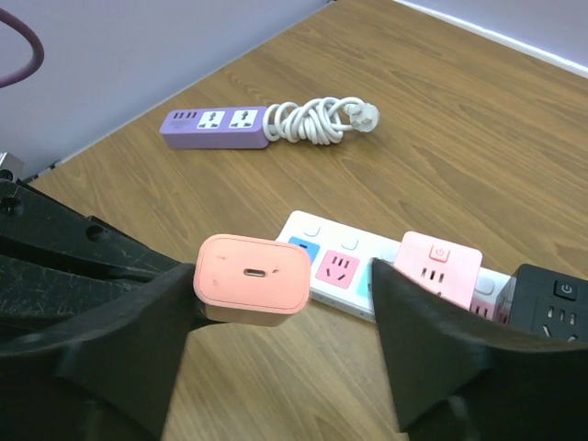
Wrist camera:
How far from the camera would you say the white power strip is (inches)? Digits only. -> 14.0
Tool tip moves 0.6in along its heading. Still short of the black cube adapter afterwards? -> yes
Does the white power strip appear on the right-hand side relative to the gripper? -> yes
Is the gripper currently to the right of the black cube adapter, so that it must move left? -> no
